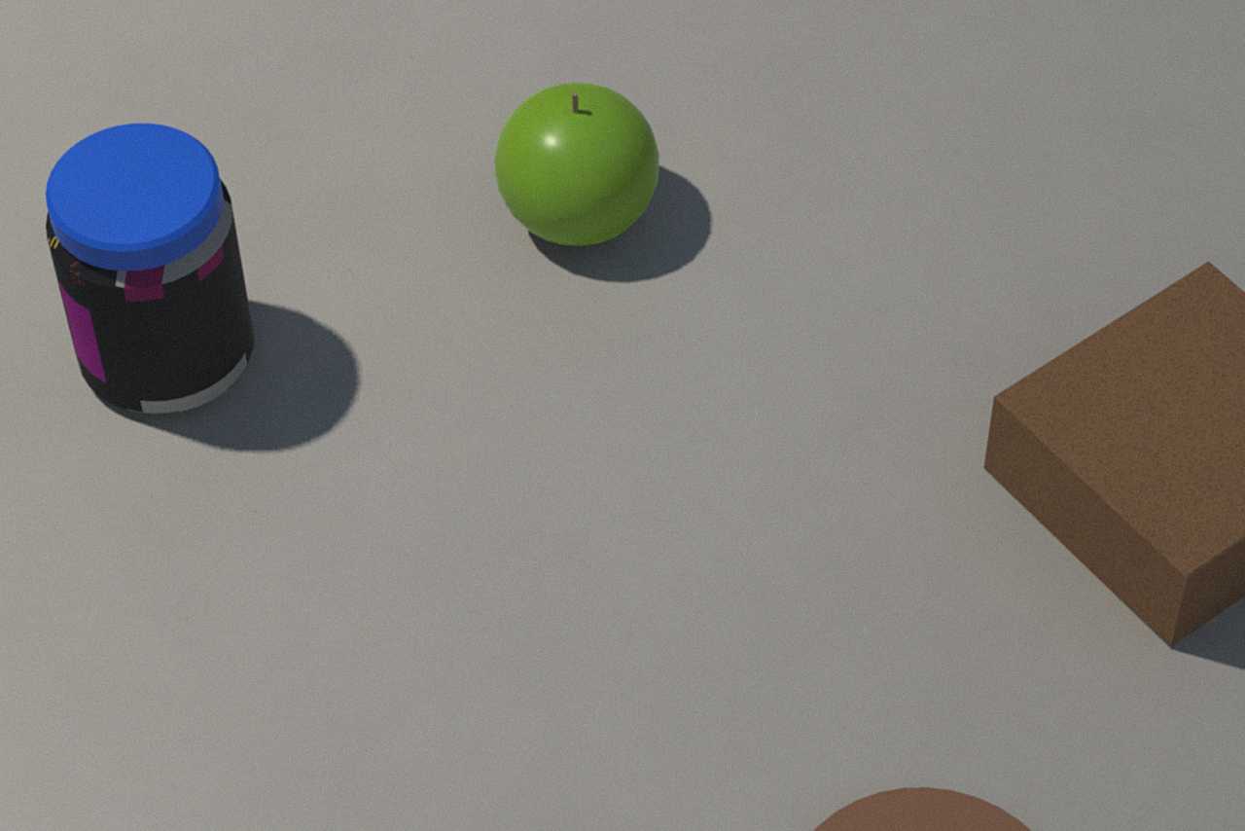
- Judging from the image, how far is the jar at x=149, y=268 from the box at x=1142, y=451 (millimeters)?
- 379 mm
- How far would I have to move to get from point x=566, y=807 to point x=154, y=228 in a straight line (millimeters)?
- 265 mm
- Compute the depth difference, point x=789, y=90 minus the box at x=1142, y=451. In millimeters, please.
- 183 mm
